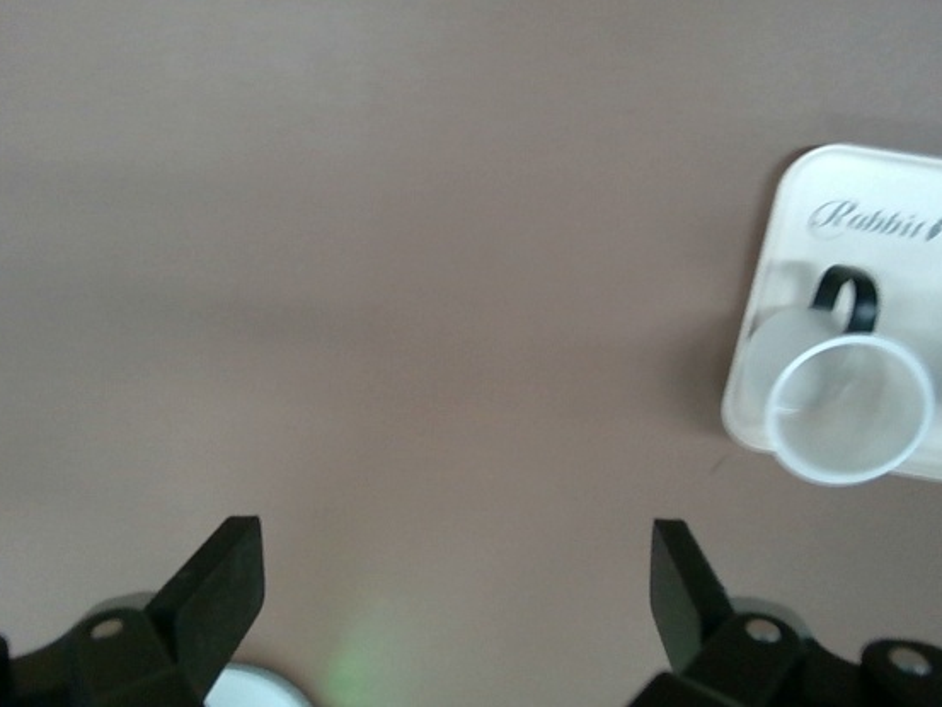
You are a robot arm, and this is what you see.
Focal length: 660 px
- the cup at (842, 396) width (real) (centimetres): 9
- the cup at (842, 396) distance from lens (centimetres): 47
